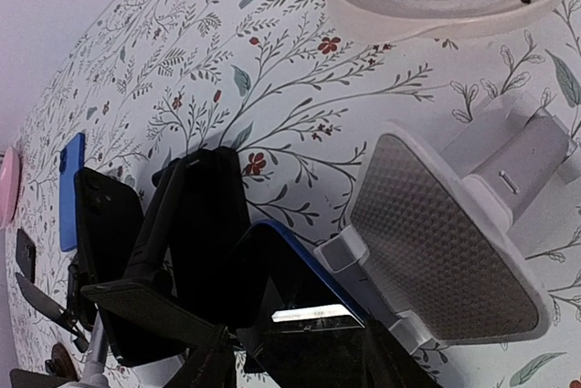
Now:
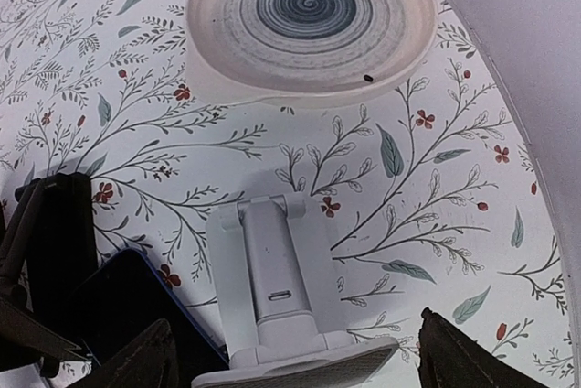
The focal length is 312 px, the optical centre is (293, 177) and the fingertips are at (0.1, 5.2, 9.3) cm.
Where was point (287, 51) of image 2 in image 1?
out of view
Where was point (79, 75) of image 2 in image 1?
[205, 53]
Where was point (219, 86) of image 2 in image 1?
[374, 25]
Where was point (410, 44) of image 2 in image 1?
out of view
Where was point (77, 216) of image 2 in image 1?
[225, 193]
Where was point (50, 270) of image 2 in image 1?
[198, 253]
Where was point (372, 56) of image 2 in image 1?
out of view
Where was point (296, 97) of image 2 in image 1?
[460, 24]
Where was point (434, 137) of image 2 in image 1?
out of view
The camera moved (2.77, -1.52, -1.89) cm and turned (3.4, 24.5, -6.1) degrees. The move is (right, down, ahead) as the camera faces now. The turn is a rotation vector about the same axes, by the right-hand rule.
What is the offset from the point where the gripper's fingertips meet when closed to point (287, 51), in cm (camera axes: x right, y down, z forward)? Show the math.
In image 1: out of view, so can't triangulate
Depth by eye ≈ 19.7 cm
Right of the camera ≈ -0.4 cm
Down from the camera ≈ -8.4 cm
From the fingertips = (right, down, depth) - fingertips = (-0.4, -8.4, 19.7) - (0.1, 5.2, 9.3) = (-0.5, -13.6, 10.4) cm
Would the fingertips close on that exact spot? no
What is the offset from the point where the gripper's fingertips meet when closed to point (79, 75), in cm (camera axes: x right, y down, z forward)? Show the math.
In image 1: (205, 53)
Lens distortion: too large to triangulate
Depth by eye ≈ 21.8 cm
Right of the camera ≈ -18.8 cm
Down from the camera ≈ -8.9 cm
From the fingertips = (right, down, depth) - fingertips = (-18.8, -8.9, 21.8) - (0.1, 5.2, 9.3) = (-18.9, -14.1, 12.5) cm
Would the fingertips close on that exact spot? no
